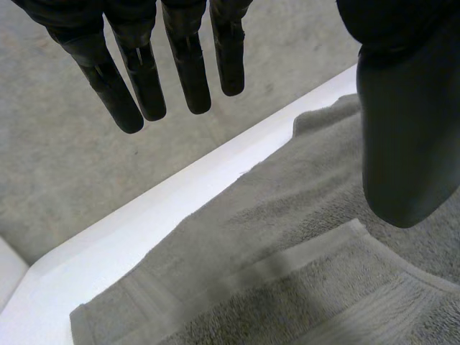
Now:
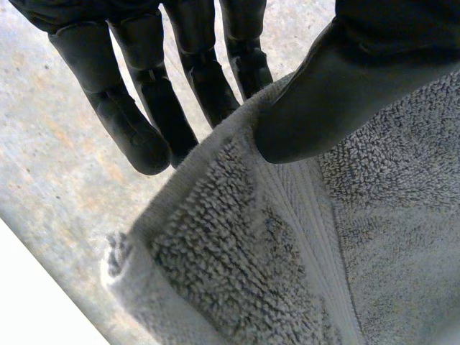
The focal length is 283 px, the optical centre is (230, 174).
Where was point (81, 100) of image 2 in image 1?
out of view
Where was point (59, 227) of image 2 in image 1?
out of view
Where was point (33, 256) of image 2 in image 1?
out of view
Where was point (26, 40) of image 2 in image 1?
out of view
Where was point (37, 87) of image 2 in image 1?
out of view
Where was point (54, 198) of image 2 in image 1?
out of view
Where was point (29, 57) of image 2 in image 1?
out of view
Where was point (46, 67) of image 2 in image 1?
out of view
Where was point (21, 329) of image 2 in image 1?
out of view
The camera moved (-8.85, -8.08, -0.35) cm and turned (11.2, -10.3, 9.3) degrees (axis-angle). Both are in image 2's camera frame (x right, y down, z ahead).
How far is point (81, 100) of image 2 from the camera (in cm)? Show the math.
Same point in image 1: out of view, so can't triangulate
Depth: about 70.0 cm
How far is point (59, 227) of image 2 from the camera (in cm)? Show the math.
Same point in image 1: out of view, so can't triangulate
Depth: about 67.7 cm
